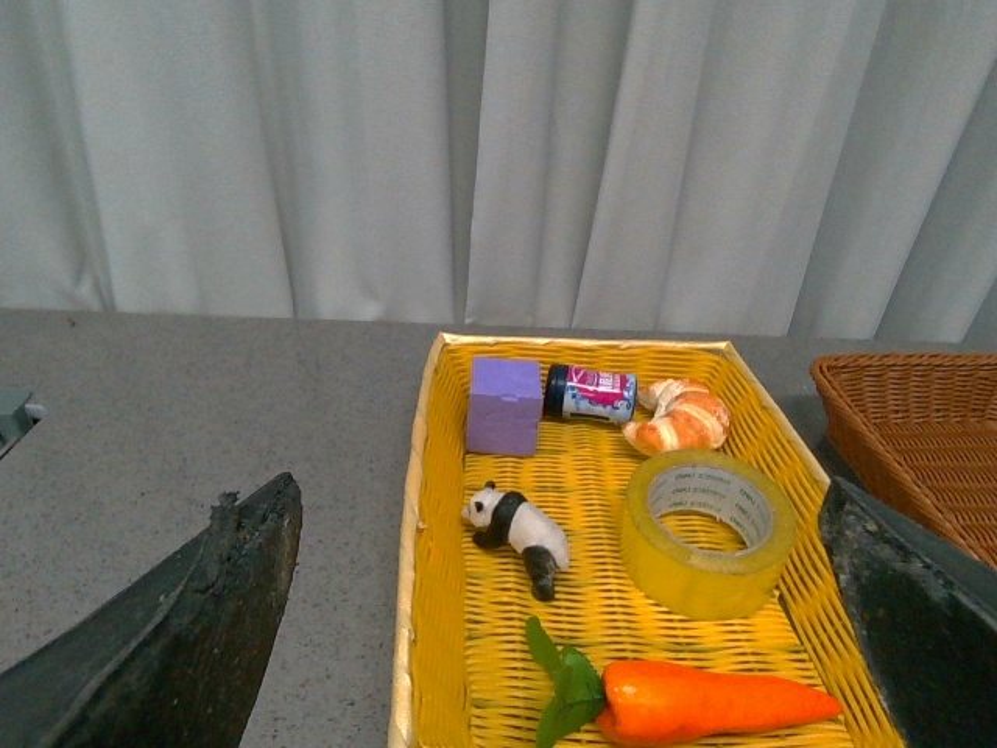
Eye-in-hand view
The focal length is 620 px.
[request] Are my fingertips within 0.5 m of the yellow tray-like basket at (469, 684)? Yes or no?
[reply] yes
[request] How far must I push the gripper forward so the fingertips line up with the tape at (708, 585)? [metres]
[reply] about 0.188 m
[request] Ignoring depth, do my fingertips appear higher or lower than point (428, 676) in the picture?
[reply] higher
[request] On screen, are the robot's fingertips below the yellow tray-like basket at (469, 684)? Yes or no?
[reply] no
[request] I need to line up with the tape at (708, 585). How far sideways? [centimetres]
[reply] right: 11.9 cm
